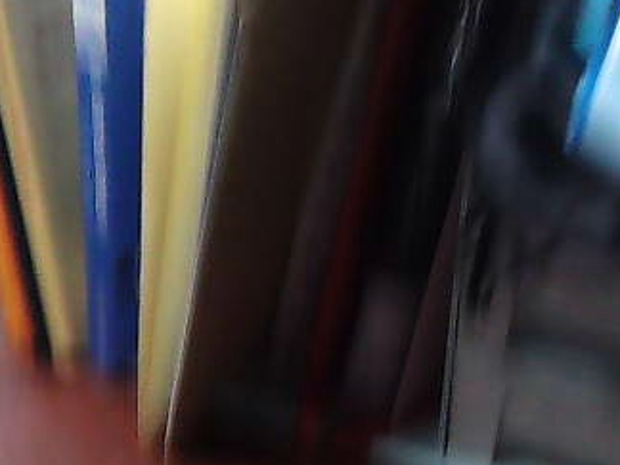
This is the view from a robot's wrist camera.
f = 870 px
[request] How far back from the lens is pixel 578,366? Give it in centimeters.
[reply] 30.7
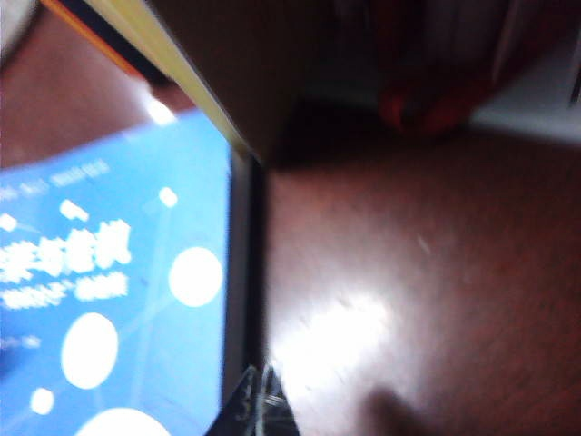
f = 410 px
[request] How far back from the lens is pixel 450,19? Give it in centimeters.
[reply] 13.0
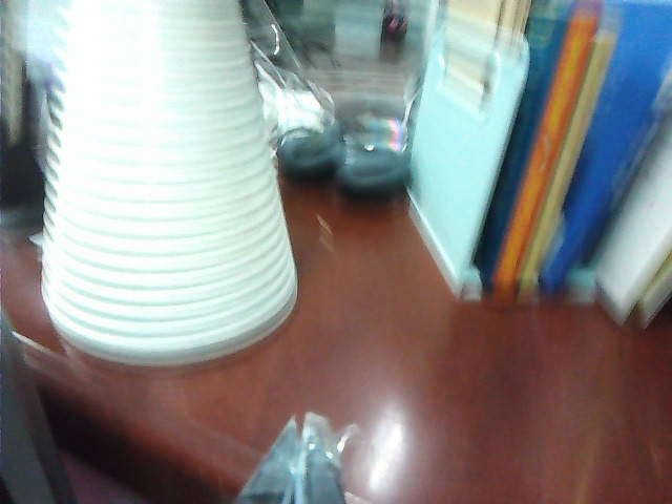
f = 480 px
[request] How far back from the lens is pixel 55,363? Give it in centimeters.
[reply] 28.3
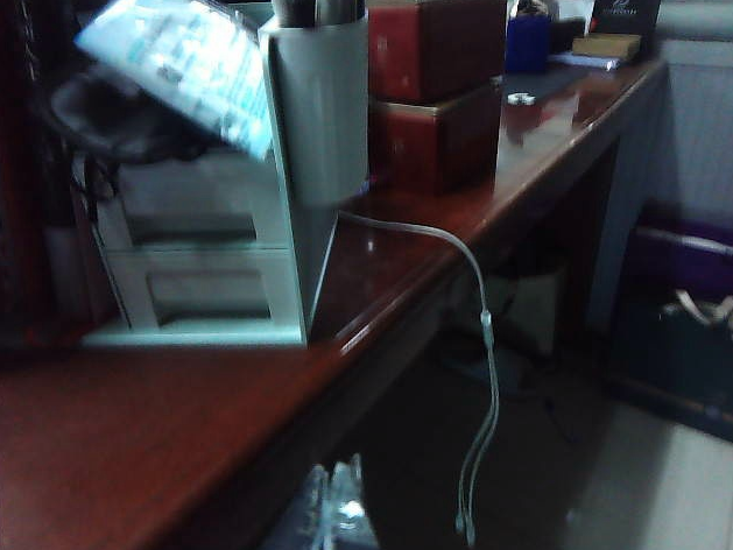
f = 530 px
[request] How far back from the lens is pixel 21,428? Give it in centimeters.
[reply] 29.9
